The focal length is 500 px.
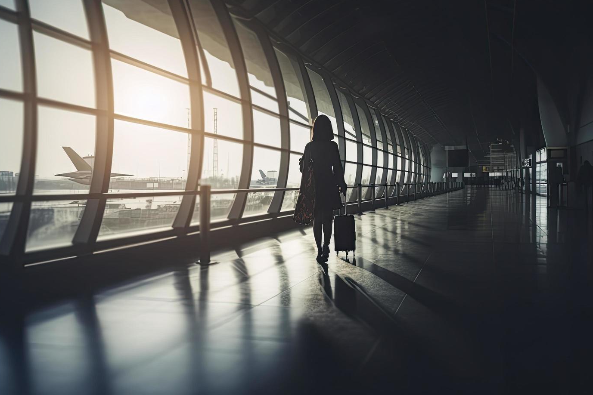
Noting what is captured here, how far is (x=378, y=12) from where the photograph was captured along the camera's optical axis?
45.5 feet

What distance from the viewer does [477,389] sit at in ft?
7.76

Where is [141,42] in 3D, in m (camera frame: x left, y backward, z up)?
(13.98, -44.56, 13.96)

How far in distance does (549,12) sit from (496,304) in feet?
48.5

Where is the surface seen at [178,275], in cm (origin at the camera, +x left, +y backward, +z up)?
(136, -571, -89)

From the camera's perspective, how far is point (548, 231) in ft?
33.4

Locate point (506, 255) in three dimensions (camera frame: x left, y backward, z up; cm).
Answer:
(-290, -691, -80)

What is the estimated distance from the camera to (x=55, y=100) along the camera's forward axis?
5.75 metres

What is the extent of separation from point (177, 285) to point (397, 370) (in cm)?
306

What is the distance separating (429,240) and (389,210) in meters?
11.5

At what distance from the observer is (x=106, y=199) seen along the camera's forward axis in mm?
5945

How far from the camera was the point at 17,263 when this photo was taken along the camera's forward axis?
4.84 meters

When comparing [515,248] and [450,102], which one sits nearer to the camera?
[515,248]

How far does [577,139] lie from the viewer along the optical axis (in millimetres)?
24911

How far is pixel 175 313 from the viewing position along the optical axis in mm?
3949

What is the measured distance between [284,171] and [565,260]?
7.43 metres

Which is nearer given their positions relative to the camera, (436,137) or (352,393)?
(352,393)

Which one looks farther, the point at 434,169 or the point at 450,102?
the point at 434,169

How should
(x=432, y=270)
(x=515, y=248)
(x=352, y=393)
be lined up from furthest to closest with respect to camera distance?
(x=515, y=248), (x=432, y=270), (x=352, y=393)

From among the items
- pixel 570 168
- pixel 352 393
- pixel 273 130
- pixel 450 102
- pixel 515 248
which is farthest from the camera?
pixel 450 102

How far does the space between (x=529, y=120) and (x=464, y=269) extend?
124 ft

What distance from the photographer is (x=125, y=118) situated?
741 centimetres

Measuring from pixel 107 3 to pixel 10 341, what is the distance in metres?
16.9
